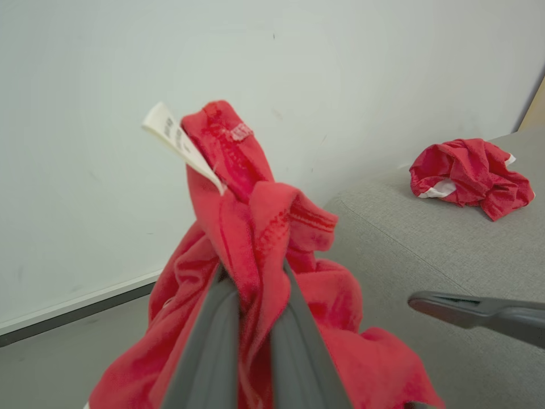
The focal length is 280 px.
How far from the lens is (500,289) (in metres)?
0.397

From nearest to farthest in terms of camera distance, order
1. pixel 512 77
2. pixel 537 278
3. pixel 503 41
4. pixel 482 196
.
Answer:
pixel 537 278 → pixel 482 196 → pixel 503 41 → pixel 512 77

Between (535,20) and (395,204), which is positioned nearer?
(395,204)

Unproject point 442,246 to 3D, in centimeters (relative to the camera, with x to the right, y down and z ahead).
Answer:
(27.1, 6.8, 46.2)

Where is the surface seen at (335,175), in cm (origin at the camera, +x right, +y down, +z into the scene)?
(20.1, -9.2, 92.5)

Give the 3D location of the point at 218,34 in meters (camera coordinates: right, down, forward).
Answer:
(-0.104, -0.329, 0.540)

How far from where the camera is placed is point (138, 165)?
1.880ft

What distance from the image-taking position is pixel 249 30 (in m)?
0.569

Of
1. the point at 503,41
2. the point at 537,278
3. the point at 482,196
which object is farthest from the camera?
the point at 503,41

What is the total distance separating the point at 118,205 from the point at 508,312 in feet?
2.111

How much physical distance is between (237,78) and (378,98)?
464 millimetres

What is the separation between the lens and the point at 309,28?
634 mm

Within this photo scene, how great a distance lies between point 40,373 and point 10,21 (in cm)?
68.4

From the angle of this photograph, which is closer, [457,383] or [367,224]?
[457,383]

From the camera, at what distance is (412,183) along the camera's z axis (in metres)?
0.550

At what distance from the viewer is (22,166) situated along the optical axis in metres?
0.458

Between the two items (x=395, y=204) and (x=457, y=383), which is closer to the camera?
(x=457, y=383)

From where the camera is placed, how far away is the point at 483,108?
1194 millimetres

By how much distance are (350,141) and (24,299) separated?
0.953 metres

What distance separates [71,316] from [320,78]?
34.13 inches

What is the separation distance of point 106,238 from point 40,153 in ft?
0.742

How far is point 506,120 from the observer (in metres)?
1.368

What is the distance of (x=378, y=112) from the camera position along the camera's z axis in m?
0.881
